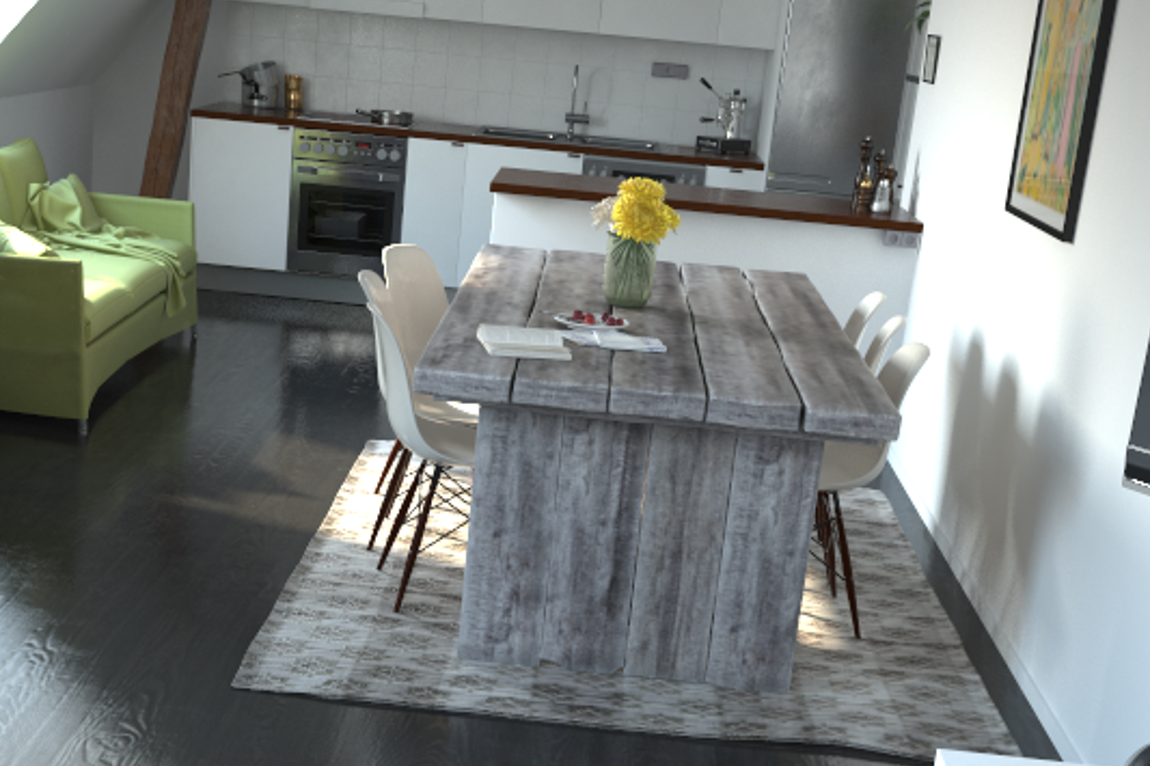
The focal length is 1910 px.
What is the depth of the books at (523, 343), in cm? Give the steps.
Edges: (477, 339), (566, 345)
Actual span ~ 22.2 cm
Apparent span = sqrt((566 - 477)**2 + (345 - 339)**2) = 89 px
Depth = focal length * actual span / apparent span = 1910 * 22.2 / 89 = 476.4 cm
